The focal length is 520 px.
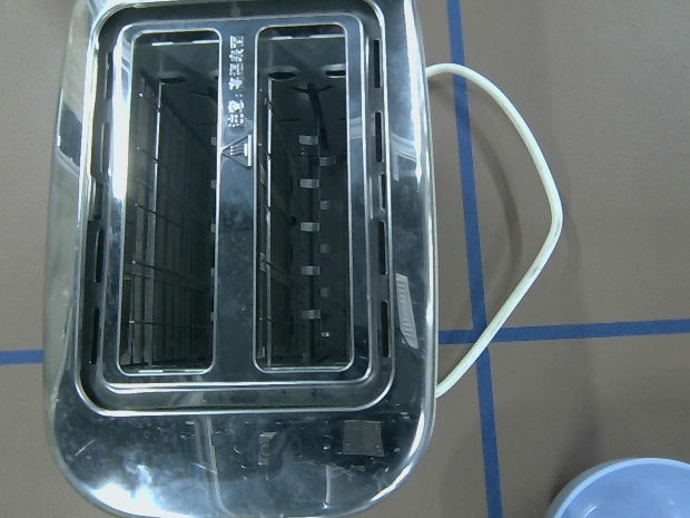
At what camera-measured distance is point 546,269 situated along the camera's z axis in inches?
14.86

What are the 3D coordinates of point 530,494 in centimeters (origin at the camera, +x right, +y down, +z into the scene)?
(12.8, 16.3, 35.6)

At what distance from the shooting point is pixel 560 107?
0.395 meters

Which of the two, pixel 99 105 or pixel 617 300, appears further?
pixel 617 300

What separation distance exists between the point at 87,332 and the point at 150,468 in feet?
0.190

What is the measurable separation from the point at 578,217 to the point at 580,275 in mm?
43

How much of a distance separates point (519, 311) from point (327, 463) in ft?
0.760

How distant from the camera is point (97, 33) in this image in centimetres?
22.2

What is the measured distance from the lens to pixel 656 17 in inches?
15.80

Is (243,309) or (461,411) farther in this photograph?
(461,411)

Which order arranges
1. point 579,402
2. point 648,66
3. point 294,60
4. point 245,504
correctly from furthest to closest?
point 648,66 → point 579,402 → point 294,60 → point 245,504

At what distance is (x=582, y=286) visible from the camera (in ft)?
1.227

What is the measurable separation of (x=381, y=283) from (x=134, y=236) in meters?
0.108

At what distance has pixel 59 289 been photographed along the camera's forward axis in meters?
0.203

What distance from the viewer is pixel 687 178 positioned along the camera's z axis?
0.381 m

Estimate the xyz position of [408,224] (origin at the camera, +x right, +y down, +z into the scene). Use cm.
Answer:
(2.5, -1.3, 20.2)

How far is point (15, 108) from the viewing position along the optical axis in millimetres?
414

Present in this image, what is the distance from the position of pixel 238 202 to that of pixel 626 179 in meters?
0.310

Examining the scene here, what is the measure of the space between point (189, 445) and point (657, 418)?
326 mm

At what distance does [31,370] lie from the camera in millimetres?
382

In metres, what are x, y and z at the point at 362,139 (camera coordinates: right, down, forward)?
(0.007, -0.048, 0.208)

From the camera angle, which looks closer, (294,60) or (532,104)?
(294,60)

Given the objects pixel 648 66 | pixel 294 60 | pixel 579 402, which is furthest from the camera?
pixel 648 66
